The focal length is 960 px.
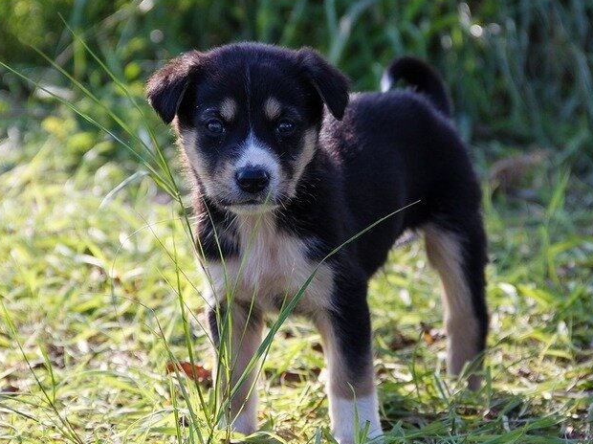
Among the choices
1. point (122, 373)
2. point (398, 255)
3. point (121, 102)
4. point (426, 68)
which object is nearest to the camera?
point (122, 373)

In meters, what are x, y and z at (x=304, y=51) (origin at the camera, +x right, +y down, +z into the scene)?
(0.03, -0.60, 3.40)

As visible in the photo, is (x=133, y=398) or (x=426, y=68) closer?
(x=133, y=398)

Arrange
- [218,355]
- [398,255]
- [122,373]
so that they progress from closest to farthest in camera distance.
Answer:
[218,355], [122,373], [398,255]

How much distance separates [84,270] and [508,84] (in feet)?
11.4

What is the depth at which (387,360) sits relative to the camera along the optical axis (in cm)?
418

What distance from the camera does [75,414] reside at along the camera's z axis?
3.51 meters

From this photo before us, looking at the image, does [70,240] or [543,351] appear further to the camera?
[70,240]

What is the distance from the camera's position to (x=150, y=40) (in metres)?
7.21

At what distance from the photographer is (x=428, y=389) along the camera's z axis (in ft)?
12.4

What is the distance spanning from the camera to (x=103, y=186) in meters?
5.73

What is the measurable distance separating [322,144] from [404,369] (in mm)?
1117

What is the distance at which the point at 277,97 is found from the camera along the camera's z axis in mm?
3207

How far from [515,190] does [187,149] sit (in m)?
3.37

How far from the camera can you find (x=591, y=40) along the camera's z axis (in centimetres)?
713

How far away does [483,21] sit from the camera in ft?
23.0

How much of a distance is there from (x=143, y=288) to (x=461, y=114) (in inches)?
122

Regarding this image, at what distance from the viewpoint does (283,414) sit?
361 cm

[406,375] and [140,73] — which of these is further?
[140,73]

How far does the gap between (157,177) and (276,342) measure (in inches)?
59.1

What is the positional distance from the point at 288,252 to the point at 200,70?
698mm

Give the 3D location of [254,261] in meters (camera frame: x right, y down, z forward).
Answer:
(-0.14, 0.14, 3.27)

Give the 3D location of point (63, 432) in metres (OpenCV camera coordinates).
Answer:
(-0.70, 0.63, 2.89)
